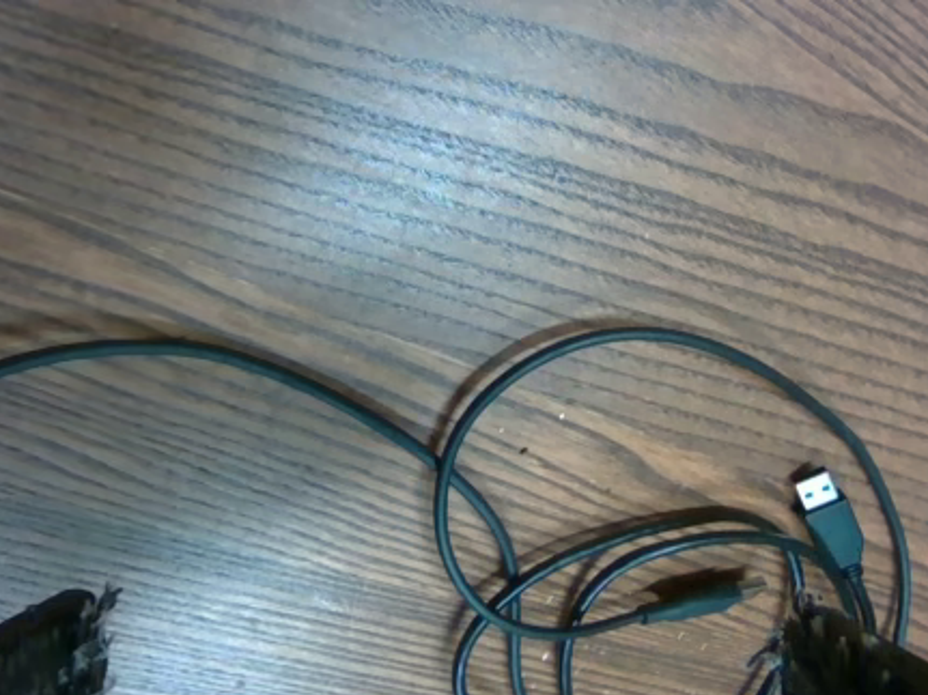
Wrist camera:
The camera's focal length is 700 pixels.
Tell me how far the end effector's fingertips are from the small connector near (823, 504).
Answer: about 20 cm
